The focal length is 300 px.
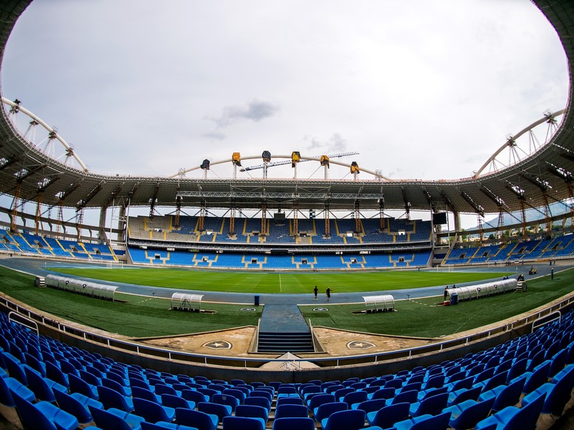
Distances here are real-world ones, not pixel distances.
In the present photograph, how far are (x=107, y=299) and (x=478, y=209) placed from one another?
79491mm

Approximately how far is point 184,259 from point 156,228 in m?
14.6

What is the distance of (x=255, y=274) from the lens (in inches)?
2167

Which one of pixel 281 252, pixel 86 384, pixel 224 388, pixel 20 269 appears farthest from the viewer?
pixel 281 252

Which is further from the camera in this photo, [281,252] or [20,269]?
[281,252]

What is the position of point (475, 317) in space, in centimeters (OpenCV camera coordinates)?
(1139, 615, 1757)

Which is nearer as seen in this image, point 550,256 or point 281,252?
point 550,256

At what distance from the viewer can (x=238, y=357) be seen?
10.2m

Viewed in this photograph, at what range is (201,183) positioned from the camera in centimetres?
6949

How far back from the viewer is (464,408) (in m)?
4.49

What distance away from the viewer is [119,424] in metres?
3.43

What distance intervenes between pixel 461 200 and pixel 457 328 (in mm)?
65288

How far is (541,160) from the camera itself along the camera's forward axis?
47.2m

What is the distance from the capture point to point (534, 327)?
1188cm

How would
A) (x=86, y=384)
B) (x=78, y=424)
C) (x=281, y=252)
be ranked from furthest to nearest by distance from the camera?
(x=281, y=252), (x=86, y=384), (x=78, y=424)

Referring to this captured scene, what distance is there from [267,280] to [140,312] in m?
25.9

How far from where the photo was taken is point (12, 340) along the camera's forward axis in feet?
23.9

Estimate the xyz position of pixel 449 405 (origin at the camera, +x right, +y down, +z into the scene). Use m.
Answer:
(2.72, 3.17, 4.88)

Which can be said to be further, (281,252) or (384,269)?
(281,252)

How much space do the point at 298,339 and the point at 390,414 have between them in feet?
37.0

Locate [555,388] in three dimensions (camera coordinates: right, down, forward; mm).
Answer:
(3375, 2187, 3644)

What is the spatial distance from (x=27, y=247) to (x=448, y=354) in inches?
2832

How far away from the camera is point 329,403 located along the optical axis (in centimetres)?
485
